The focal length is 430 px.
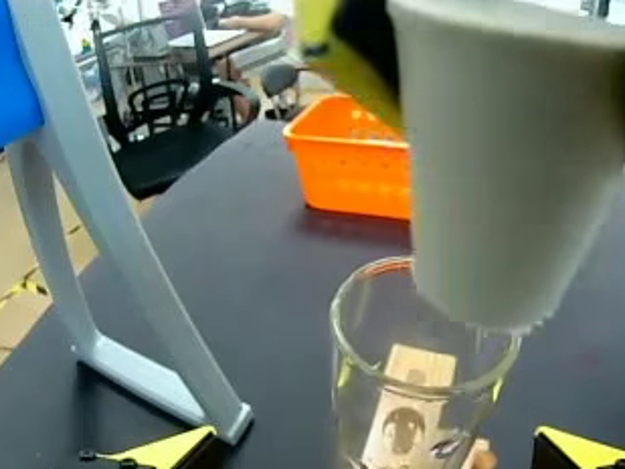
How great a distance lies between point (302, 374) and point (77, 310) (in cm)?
17.1

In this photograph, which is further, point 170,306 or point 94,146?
point 170,306

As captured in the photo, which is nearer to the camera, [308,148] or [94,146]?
[94,146]

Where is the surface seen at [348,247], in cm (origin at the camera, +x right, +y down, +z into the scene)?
(3.4, 1.2, 39.9)

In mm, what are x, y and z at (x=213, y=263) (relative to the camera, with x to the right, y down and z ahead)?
(-93, 26, 392)

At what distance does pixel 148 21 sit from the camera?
4.744 ft

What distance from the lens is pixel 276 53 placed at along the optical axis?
246.1cm

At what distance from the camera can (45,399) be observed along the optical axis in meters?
0.271

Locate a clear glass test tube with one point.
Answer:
[403, 397]

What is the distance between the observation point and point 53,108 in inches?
5.21

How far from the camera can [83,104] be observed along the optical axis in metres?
0.141

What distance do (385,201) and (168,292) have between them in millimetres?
280

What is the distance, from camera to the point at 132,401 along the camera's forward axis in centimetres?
26.9

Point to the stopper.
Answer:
(496, 166)

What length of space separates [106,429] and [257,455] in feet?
0.368

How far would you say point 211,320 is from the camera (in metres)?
0.332

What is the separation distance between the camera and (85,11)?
7.130 ft

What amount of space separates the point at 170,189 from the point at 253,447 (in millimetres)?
371

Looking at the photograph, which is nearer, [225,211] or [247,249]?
[247,249]
